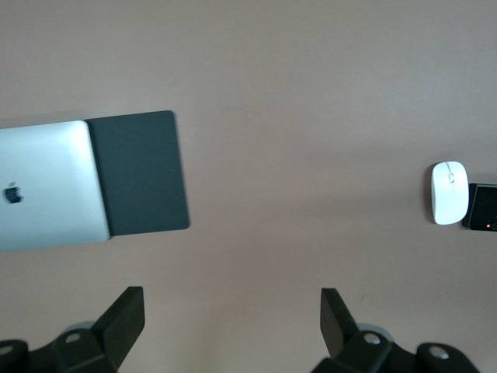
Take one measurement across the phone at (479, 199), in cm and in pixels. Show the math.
Real size ≈ 8.5 cm
Edge pixels: (479, 183), (479, 230)
Size in pixels = 230 - 183 = 47 px
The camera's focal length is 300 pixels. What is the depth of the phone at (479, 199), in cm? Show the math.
Depth = focal length · real size / size in pixels = 300 · 8.5 / 47 = 54.3 cm
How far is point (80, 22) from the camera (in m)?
0.476
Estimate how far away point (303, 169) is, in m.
0.523
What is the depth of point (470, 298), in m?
0.572
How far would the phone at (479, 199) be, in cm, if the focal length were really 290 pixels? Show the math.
Depth = focal length · real size / size in pixels = 290 · 8.5 / 47 = 52.4 cm
